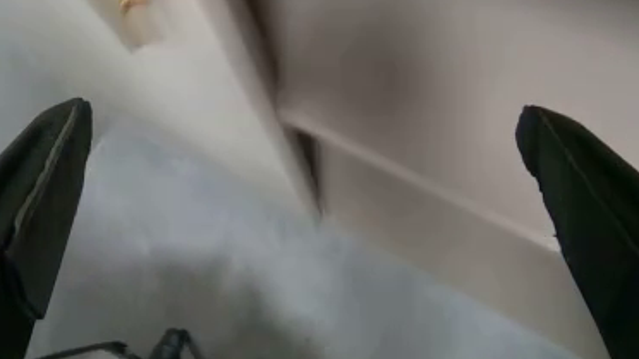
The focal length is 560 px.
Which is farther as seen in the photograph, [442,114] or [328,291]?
[328,291]

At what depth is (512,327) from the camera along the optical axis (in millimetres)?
749

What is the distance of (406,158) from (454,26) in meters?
0.12

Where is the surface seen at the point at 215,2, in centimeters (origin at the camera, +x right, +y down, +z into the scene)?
(-5.5, -9.3, 28.7)

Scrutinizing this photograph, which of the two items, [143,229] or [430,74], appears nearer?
[430,74]

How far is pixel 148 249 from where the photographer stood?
0.85m

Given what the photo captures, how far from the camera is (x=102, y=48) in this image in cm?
47.4

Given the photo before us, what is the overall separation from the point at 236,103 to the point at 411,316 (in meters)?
0.47

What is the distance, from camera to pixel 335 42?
45.9 cm

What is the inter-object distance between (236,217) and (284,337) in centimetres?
18.6

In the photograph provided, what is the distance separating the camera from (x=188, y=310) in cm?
81.1

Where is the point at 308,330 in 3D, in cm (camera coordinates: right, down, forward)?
(-1.8, 20.2, 77.9)

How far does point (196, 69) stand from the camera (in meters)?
0.38

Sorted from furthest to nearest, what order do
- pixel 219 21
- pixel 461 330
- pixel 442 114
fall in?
pixel 461 330
pixel 442 114
pixel 219 21

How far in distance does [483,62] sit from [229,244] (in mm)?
508

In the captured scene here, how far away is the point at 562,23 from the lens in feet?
1.46

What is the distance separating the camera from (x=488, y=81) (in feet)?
1.42

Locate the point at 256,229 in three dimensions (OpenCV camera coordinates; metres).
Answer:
(-0.095, 0.072, 0.836)

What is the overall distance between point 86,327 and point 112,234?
0.460 ft

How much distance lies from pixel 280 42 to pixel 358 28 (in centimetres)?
6.5

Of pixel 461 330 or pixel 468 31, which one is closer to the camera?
pixel 468 31

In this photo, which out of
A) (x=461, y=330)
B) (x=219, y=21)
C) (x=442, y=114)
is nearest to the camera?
(x=219, y=21)

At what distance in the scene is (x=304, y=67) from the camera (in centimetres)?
45.4
